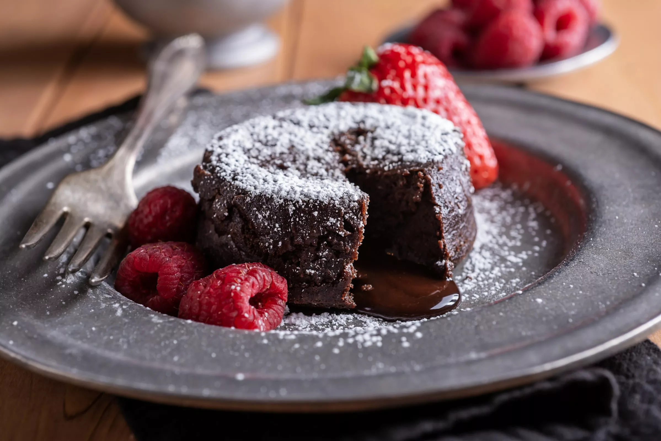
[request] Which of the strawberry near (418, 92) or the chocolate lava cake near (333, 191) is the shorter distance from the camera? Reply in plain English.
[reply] Weighing the strawberry near (418, 92) against the chocolate lava cake near (333, 191) for camera distance, the nearer is the chocolate lava cake.
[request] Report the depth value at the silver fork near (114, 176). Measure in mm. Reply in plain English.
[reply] The range from the camera to the silver fork near (114, 176) is 287 mm.
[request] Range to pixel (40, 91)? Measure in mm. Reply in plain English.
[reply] Pixel (40, 91) lies at roughly 399 mm from the camera.
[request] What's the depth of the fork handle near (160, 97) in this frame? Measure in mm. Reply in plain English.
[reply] From where the picture was taken, the fork handle near (160, 97) is about 325 mm away.
